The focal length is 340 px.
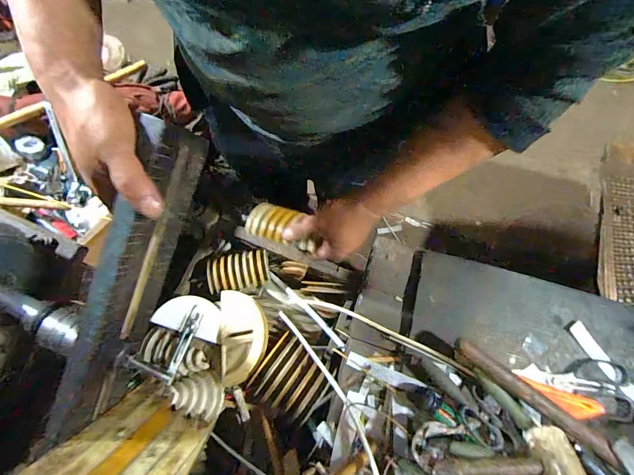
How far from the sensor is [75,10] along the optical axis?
258mm

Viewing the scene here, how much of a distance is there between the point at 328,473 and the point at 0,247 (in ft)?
1.639

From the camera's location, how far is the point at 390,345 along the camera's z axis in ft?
1.810

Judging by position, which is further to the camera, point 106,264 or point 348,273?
point 348,273

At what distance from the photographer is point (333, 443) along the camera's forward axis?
51.1 cm

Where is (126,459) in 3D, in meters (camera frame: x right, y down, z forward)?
(-0.170, 0.198, 0.302)

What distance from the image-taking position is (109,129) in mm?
245

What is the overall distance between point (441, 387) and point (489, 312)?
0.461 feet

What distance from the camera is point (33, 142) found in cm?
63.4

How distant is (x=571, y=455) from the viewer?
1.401 feet

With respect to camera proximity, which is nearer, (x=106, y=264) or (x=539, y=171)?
(x=106, y=264)

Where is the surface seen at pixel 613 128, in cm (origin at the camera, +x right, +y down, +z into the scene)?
(118.9, -43.7, 135.6)

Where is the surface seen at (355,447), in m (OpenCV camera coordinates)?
(0.058, 0.314, 0.505)

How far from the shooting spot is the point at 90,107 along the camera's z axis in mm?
246

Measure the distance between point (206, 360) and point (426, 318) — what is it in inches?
15.49

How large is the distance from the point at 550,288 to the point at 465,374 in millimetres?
204

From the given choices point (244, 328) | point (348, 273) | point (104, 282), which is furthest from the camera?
point (348, 273)

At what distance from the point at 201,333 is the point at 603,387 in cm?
65.5

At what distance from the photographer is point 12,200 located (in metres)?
0.573

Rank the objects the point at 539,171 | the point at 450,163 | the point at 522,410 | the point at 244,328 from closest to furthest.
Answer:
the point at 450,163 < the point at 522,410 < the point at 244,328 < the point at 539,171

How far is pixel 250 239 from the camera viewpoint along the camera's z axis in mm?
737

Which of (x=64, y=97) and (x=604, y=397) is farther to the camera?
(x=604, y=397)

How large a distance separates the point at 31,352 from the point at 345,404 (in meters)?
0.429
